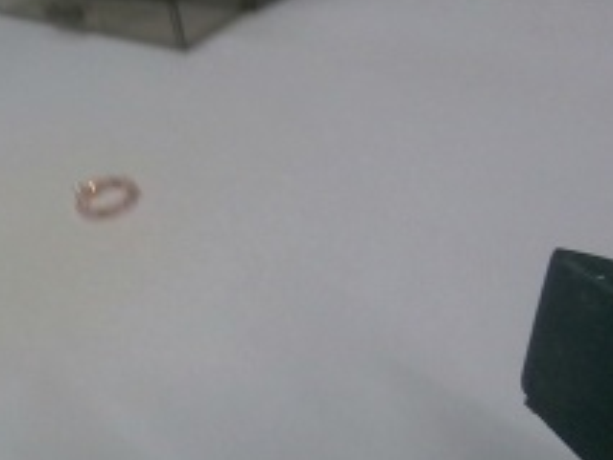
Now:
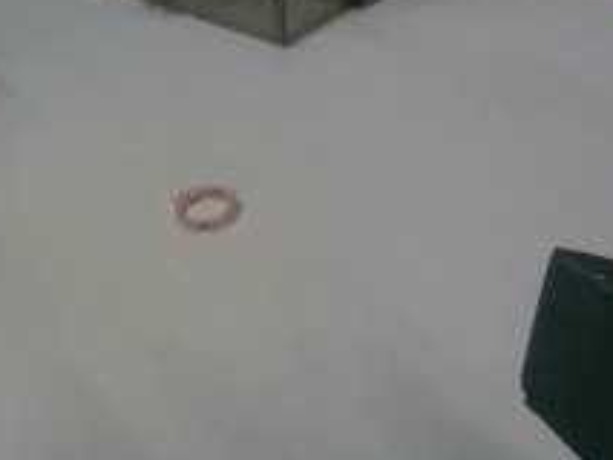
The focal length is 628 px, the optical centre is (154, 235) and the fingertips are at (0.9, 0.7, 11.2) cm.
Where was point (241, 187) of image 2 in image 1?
[139, 176]
